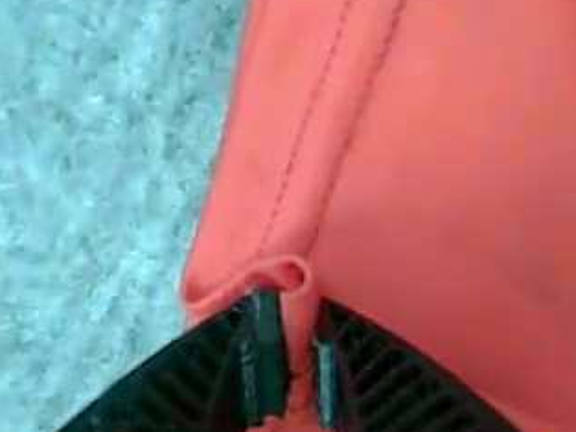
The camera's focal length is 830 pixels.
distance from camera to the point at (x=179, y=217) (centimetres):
13.7
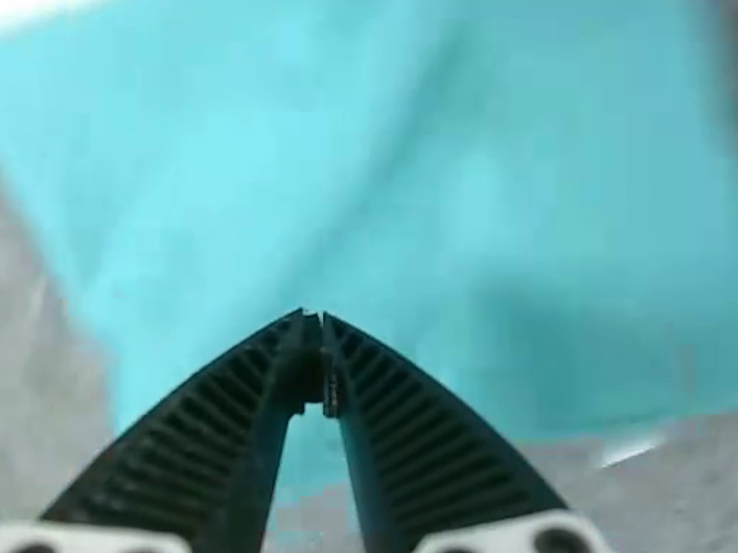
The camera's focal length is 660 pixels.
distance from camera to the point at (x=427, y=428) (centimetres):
10.1
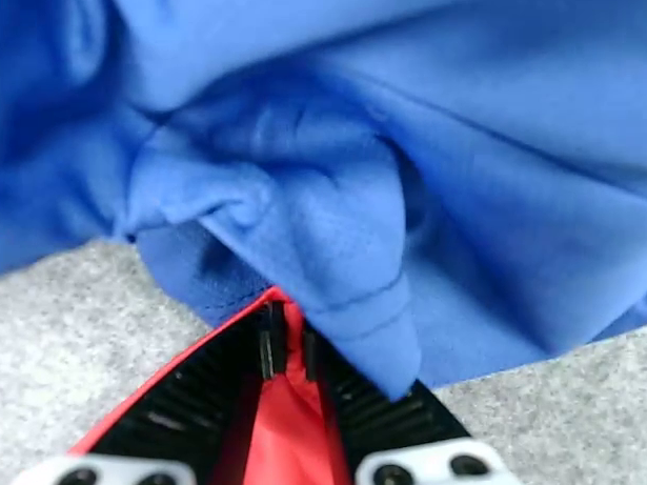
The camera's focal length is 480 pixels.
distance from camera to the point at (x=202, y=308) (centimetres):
10.8
